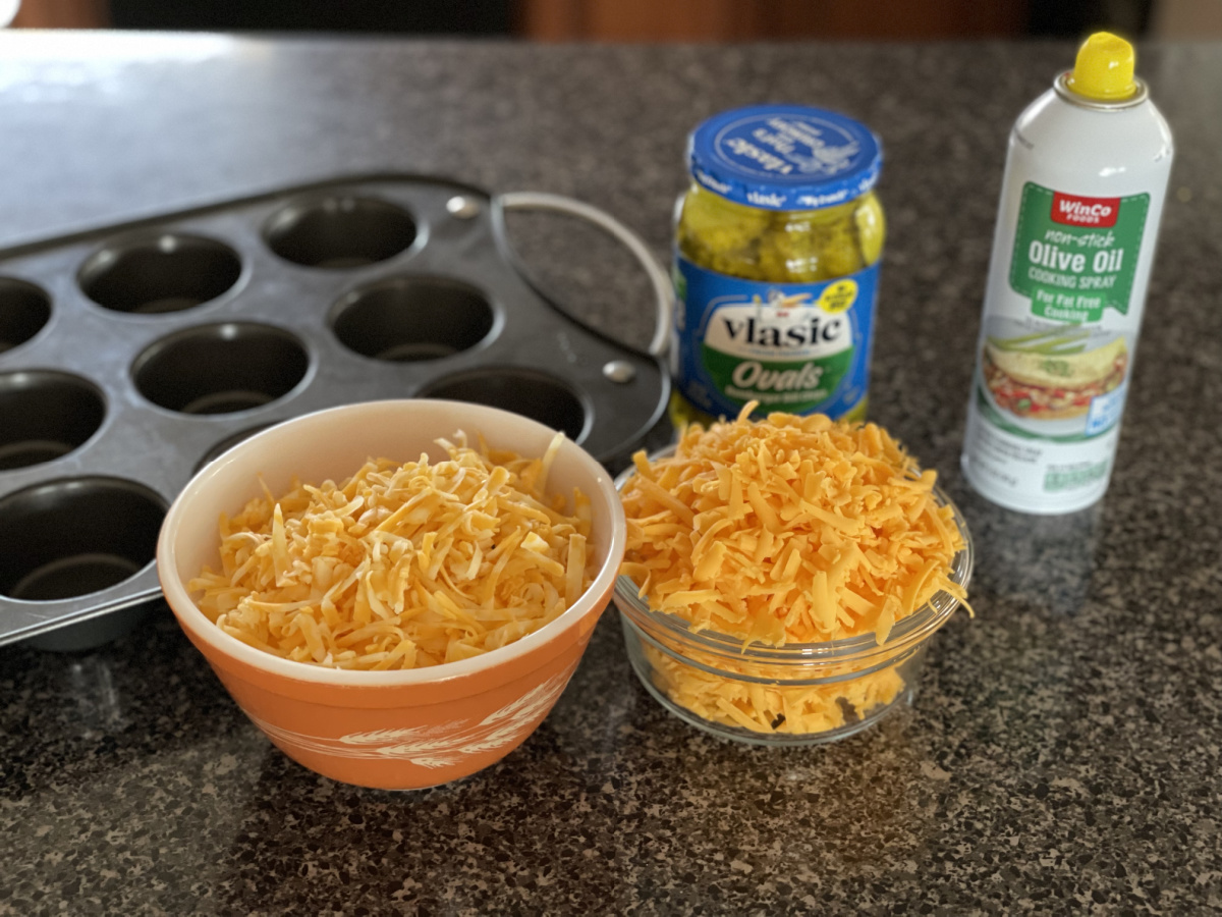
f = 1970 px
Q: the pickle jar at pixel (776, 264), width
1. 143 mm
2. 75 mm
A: 2.
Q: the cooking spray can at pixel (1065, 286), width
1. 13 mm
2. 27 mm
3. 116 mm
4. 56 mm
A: 4.
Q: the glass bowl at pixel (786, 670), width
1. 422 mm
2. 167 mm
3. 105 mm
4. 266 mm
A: 3.
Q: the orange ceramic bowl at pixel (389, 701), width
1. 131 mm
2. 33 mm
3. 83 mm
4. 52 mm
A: 1.
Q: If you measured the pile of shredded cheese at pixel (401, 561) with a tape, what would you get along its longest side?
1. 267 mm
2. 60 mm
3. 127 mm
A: 3.
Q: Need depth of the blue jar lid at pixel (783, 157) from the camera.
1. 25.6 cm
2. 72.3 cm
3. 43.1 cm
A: 2.
